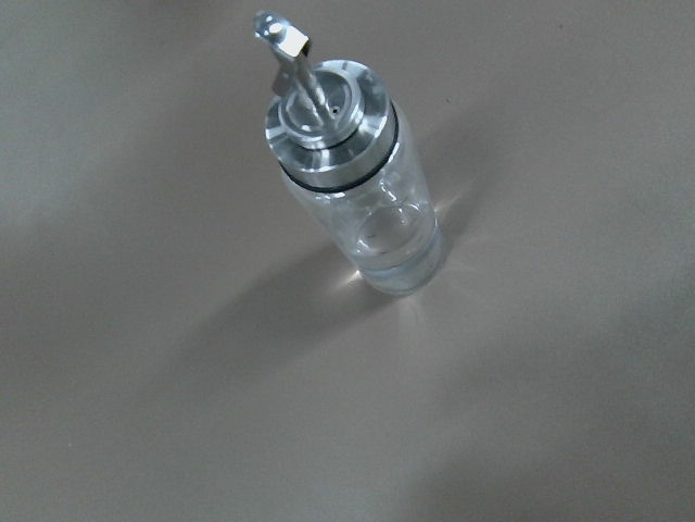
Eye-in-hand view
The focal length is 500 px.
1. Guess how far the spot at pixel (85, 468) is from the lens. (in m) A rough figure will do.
0.36 m, roughly.
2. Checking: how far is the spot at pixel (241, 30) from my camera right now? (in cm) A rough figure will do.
Roughly 45 cm.
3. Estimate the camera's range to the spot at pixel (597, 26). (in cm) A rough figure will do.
Estimated at 35 cm.
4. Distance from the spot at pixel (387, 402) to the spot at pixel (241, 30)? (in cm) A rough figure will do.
My estimate is 34 cm.
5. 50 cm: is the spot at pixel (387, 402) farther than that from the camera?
no
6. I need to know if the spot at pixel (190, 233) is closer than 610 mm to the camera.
yes
